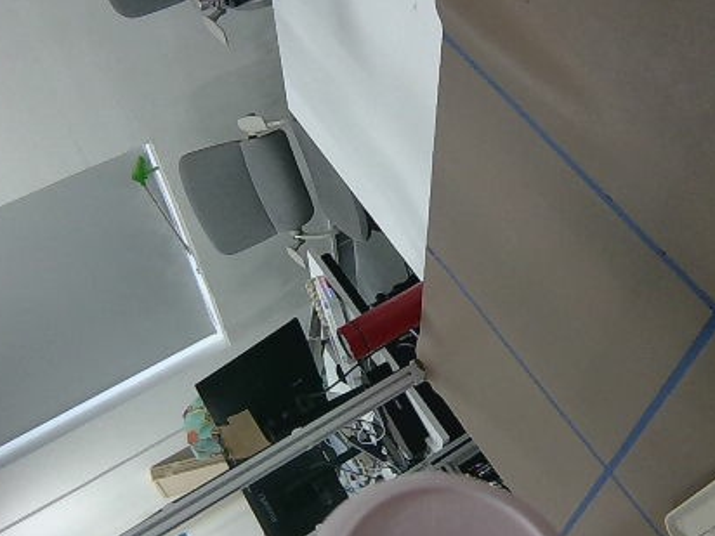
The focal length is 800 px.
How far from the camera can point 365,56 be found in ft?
4.295

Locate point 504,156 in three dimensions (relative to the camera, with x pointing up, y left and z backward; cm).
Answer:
(11.8, -15.5, -83.6)

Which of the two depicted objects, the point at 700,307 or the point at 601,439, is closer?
the point at 700,307

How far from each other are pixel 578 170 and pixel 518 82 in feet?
0.339

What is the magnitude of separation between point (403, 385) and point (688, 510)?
685 millimetres

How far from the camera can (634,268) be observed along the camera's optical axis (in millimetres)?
719

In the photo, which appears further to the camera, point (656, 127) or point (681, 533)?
point (681, 533)

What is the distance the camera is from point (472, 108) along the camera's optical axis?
0.848 meters

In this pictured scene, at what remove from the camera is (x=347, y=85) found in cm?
144.0

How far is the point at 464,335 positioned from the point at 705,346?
0.554 metres

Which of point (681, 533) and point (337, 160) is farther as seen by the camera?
point (337, 160)

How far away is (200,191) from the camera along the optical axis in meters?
3.096

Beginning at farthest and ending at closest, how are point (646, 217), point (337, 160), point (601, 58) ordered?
point (337, 160) > point (646, 217) > point (601, 58)

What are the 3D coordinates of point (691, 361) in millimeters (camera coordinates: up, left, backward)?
(-85, -303, -711)

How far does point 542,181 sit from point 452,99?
0.158 metres

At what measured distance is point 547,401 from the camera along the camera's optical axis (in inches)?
41.31

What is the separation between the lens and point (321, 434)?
1422mm

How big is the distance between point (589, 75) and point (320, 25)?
0.865m

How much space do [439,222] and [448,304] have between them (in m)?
0.167

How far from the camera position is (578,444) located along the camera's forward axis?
1.025 meters

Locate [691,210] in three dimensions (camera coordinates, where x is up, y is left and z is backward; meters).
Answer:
(0.045, -0.262, -0.612)

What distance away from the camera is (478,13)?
749 millimetres

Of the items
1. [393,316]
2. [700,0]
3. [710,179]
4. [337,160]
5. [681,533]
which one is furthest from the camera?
[337,160]
